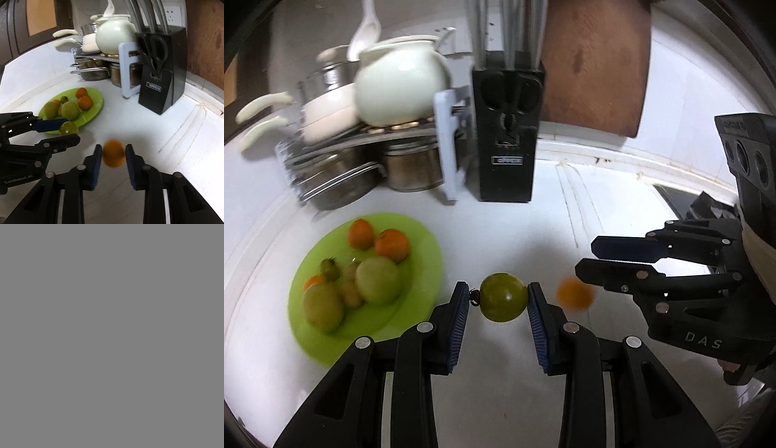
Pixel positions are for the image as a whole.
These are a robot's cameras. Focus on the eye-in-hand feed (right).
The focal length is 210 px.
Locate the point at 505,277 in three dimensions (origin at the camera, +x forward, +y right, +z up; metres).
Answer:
(0.113, 0.004, -0.023)

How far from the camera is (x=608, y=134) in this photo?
398 mm

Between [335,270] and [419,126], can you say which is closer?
[335,270]

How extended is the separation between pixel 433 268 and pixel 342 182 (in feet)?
0.88

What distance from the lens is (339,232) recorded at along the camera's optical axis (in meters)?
0.25

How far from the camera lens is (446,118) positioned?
218 millimetres

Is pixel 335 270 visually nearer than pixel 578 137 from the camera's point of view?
Yes

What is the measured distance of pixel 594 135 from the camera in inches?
16.03

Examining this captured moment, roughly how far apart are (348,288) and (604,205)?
382 mm

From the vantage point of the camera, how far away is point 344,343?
5.79 inches

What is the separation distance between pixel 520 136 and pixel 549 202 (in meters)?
0.12

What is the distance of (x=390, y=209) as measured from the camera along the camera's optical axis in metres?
0.32

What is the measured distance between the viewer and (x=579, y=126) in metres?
0.40

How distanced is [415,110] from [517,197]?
0.20 metres

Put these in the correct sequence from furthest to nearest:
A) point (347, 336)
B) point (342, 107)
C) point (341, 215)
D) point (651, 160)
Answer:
point (651, 160) > point (341, 215) > point (342, 107) > point (347, 336)

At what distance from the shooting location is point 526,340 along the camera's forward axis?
17.4cm

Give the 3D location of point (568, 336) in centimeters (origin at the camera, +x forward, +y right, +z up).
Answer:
(7.1, 2.7, -3.9)
